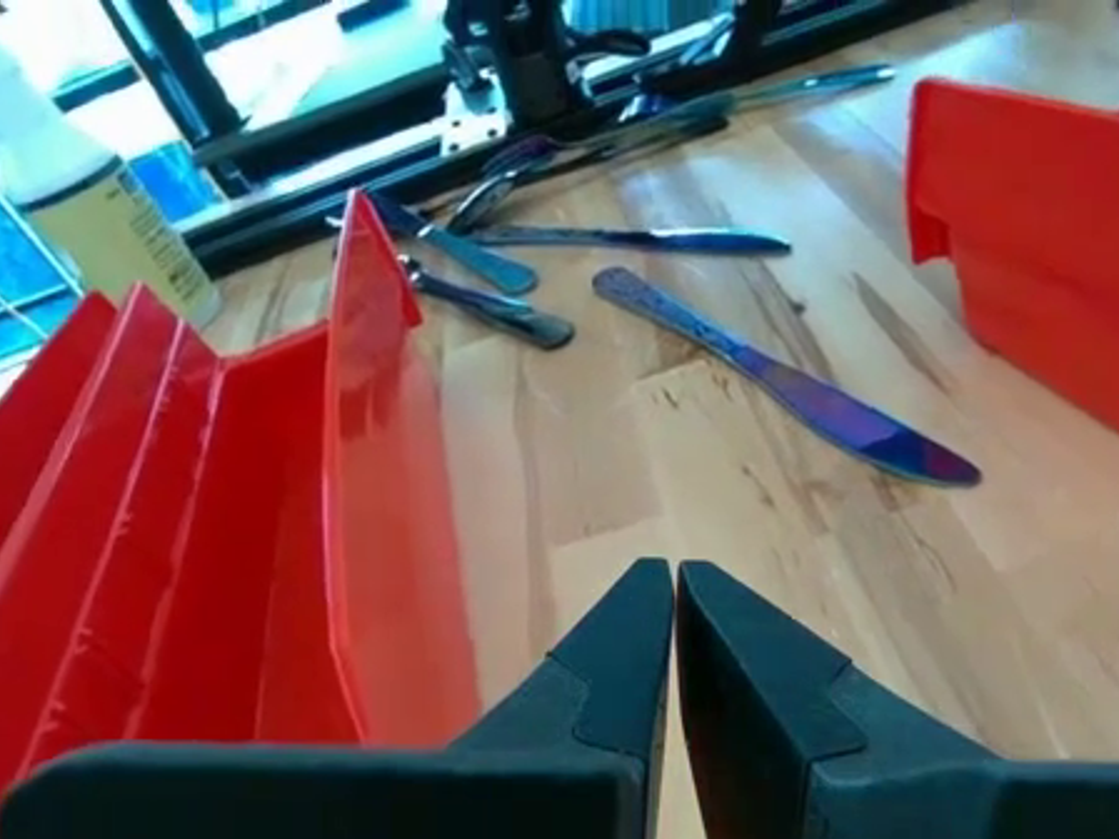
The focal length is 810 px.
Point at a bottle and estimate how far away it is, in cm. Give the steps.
Location: (68, 183)
Edges: (11, 198), (84, 133)
Apparent size = sqrt((84 - 11)^2 + (198 - 133)^2) = 98 px
Actual size ≈ 5.8 cm
Distance from the camera = focal length * actual size / apparent size = 810 * 5.8 / 98 = 47.9 cm
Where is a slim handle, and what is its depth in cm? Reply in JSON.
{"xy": [510, 275], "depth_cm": 46.0}
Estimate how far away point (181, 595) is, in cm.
26.5
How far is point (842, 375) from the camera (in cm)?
32.3
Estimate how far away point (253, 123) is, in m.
1.075
